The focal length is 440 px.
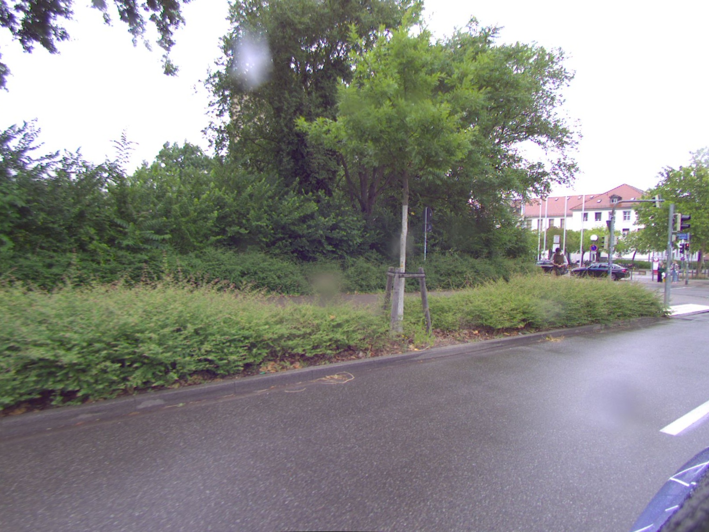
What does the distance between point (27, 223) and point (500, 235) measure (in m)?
18.9

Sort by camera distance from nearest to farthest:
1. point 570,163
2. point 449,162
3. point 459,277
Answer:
1. point 449,162
2. point 459,277
3. point 570,163

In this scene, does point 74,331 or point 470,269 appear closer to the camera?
point 74,331

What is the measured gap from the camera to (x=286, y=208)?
12.7 metres

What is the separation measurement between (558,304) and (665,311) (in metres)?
5.55

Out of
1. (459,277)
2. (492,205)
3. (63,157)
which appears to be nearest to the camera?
(63,157)

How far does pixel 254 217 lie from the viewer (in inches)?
495

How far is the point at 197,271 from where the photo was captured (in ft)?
35.3

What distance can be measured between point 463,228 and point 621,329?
9.92 meters

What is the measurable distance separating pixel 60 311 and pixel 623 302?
11.9 m

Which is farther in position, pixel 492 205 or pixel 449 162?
pixel 492 205

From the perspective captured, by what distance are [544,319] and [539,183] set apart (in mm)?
25231

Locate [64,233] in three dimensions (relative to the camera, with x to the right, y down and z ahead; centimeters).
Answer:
(-664, -72, 972)

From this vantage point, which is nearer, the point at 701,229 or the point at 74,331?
the point at 74,331

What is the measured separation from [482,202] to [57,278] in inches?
687

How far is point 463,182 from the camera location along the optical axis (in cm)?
2035

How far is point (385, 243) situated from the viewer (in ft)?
56.1

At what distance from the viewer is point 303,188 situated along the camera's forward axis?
16177mm

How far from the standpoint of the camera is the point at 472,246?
19.6 m

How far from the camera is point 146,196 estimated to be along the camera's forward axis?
10980 millimetres

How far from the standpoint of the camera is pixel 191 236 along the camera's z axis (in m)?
11.5

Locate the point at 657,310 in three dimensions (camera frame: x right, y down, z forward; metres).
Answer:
(8.46, 1.19, 12.80)

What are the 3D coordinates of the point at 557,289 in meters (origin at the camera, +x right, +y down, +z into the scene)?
(4.50, 0.49, 10.04)
